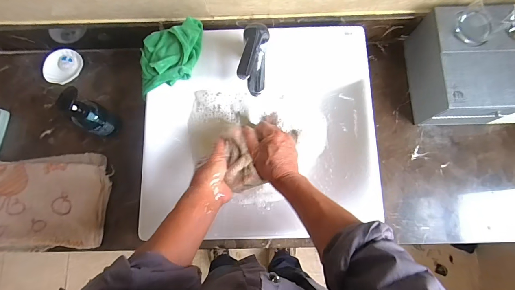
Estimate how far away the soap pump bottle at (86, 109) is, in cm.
66.7
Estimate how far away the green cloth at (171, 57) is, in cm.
61.6
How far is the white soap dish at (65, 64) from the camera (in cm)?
76.6
